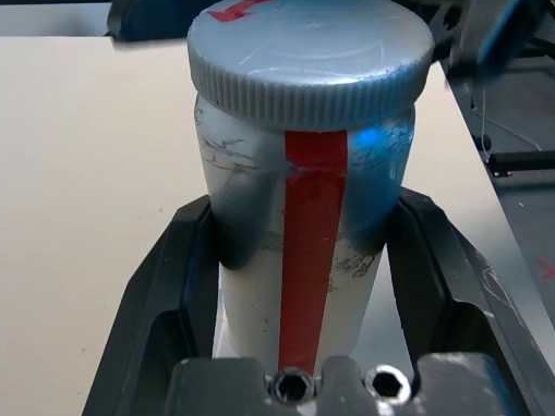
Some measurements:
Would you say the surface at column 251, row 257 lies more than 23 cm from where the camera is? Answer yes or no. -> no
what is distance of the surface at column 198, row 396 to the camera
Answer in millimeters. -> I'd estimate 62 mm.
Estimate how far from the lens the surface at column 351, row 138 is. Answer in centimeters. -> That's 8.1 cm.
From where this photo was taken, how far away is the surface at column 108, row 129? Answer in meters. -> I'd say 0.432 m.
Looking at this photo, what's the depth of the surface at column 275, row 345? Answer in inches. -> I'd estimate 5.1 in.
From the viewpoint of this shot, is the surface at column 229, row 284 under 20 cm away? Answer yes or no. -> yes
